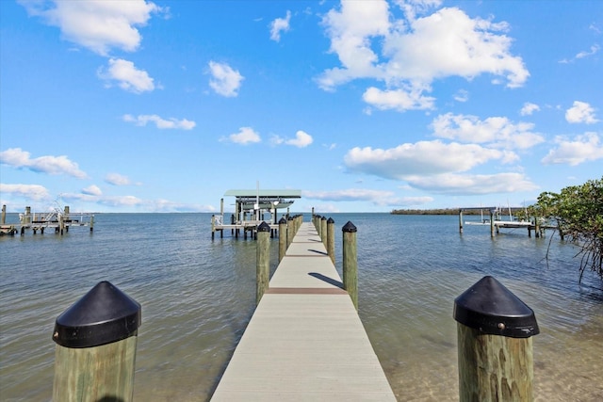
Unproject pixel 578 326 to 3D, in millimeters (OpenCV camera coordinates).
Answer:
(7157, 3232, 7480)

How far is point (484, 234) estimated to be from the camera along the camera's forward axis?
36625mm

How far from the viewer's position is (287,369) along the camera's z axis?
12.2 ft

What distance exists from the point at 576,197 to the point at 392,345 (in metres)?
8.00

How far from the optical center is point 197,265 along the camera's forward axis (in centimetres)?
1669

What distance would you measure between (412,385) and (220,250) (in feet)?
65.3

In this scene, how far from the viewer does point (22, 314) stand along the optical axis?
8.84 meters

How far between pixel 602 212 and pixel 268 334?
10.6m

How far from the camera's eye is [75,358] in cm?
157

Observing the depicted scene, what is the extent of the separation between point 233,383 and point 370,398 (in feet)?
5.18

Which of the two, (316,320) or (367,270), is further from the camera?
(367,270)

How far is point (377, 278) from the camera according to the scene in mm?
13094

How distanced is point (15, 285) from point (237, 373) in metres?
14.6

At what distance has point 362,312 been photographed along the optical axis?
8.67m

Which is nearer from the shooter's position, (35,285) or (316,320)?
(316,320)

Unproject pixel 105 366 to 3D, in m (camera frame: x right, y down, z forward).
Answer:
(-1.10, 0.93, 1.62)

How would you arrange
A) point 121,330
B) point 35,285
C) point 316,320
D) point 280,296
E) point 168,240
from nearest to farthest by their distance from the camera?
1. point 121,330
2. point 316,320
3. point 280,296
4. point 35,285
5. point 168,240

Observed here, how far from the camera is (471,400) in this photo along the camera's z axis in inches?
66.8

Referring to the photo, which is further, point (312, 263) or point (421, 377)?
point (312, 263)

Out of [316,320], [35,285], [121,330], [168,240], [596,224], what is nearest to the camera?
[121,330]

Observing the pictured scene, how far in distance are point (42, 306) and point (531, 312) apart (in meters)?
13.1

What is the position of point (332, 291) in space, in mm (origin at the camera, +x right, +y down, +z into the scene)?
(746, 2204, 7066)

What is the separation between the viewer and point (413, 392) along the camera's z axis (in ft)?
16.2
